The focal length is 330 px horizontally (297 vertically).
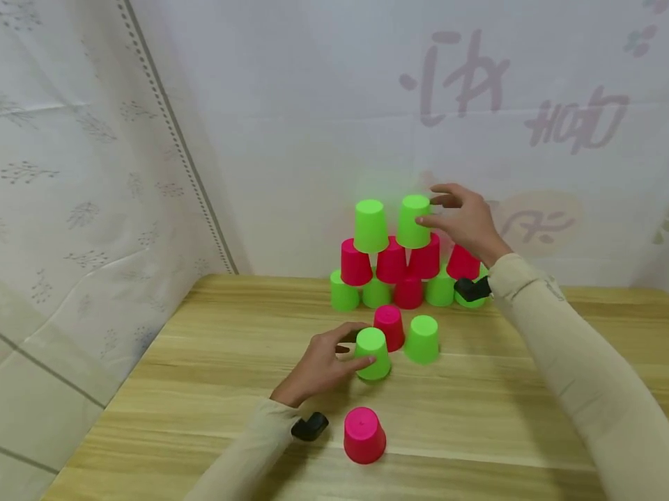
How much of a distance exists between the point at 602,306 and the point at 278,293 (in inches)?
25.55

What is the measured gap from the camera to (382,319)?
0.54 metres

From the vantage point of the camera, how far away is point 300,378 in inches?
16.90

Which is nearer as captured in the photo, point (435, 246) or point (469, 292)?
point (469, 292)

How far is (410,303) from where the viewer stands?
2.130 feet

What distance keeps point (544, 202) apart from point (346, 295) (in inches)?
16.12

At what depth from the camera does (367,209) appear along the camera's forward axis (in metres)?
0.50

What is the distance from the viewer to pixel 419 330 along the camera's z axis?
504mm

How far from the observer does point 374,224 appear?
51.2 centimetres

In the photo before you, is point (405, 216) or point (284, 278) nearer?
point (405, 216)

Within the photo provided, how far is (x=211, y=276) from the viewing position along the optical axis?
0.78m

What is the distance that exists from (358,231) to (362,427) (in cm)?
30.8

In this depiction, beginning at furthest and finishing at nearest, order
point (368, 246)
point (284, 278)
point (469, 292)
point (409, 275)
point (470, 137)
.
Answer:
point (284, 278) → point (409, 275) → point (368, 246) → point (470, 137) → point (469, 292)

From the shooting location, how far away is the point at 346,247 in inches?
22.20

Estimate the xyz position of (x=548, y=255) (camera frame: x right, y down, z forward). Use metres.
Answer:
(0.413, 0.011, 0.593)

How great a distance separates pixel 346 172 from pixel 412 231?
152mm

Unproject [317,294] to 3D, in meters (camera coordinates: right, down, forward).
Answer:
(-0.036, 0.105, 0.700)

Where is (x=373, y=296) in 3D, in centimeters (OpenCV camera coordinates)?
(7.8, 10.2, 64.1)

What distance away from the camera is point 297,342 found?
1.978ft

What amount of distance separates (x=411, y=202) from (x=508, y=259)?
0.623 feet

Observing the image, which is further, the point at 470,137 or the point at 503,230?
the point at 503,230

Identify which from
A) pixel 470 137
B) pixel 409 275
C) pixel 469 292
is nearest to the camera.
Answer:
pixel 469 292

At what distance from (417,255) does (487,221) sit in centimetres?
18.6
